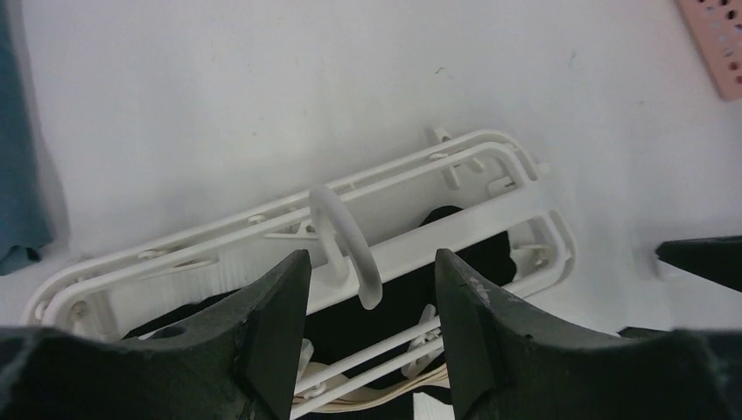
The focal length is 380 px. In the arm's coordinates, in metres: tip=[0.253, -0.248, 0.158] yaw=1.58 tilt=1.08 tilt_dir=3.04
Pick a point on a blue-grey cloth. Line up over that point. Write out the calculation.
Blue-grey cloth: pixel (24, 227)
Where the gripper would land: (372, 258)
Gap right in the picture: about -0.201 m
Gap up in the picture: about 0.026 m
Picture right, in the arm's axes = (cos(yaw), sin(yaw)) = (cos(1.58), sin(1.58)) = (-0.009, 1.000)
Picture up, in the arm's axes = (-sin(yaw), cos(yaw)) = (-1.000, -0.009)
Move = gap right * picture right + gap up * picture up = -0.201 * (-0.009, 1.000) + 0.026 * (-1.000, -0.009) = (-0.024, -0.201) m
New position = tip + move = (0.253, -0.248) + (-0.024, -0.201) = (0.229, -0.449) m
Length of the move = sqrt((-0.024)^2 + (-0.201)^2) = 0.202 m
Already lined up (within 0.02 m)? 0.202 >= 0.02, so no
